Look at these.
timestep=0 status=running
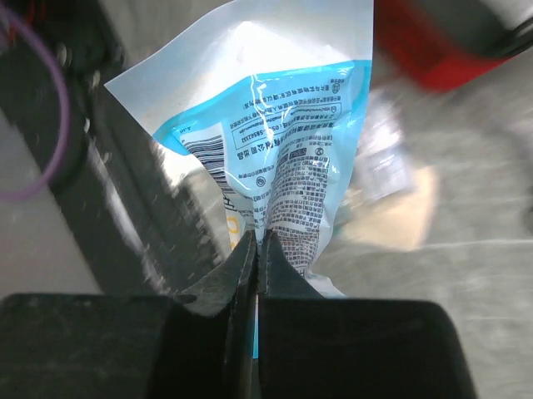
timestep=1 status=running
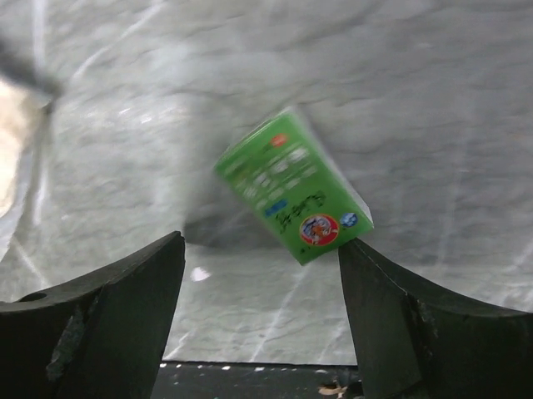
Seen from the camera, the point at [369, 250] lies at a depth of 115 mm.
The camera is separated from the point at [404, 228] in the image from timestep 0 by 304 mm.
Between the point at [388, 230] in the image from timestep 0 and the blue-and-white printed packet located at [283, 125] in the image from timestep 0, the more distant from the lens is the point at [388, 230] in the image from timestep 0.
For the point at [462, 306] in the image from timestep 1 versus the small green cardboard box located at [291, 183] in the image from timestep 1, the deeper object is the small green cardboard box located at [291, 183] in the image from timestep 1.
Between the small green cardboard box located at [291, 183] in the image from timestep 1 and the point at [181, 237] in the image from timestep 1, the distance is 56 mm.
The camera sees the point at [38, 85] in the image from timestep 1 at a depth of 122 mm.
